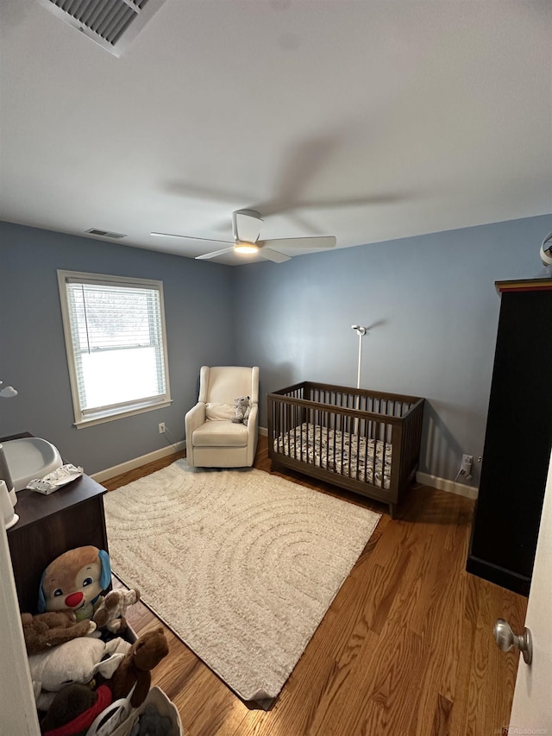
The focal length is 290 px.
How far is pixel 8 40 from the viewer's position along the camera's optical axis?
812mm

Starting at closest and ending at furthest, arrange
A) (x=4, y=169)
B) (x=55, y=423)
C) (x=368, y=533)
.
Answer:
(x=4, y=169) < (x=368, y=533) < (x=55, y=423)

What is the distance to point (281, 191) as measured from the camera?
1724mm

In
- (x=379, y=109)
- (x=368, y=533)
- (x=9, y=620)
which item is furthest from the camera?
(x=368, y=533)

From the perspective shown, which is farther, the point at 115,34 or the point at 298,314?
the point at 298,314

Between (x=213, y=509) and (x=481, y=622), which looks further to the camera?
(x=213, y=509)

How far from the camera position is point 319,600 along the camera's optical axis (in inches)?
64.0

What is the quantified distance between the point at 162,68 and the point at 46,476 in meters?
1.63

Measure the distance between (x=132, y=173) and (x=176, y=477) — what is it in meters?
2.52

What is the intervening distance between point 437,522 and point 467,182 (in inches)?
91.5

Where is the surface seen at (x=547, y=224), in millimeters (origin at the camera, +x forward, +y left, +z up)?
(2080, -1931, 1019)

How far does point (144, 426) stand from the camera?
3.23 metres

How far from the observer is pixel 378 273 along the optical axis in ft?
9.48

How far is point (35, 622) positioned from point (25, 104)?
1817 mm

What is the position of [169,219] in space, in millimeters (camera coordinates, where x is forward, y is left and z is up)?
(2205, 804, 1119)

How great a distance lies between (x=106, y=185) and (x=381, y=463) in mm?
2740

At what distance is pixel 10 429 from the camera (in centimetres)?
235

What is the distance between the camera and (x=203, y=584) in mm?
1730

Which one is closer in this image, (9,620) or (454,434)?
(9,620)

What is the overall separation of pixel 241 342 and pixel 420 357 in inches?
92.0

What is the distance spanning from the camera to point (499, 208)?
1983mm

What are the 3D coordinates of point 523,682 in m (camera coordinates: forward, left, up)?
(0.65, -0.55, -0.70)

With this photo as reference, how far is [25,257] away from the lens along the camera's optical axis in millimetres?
2324
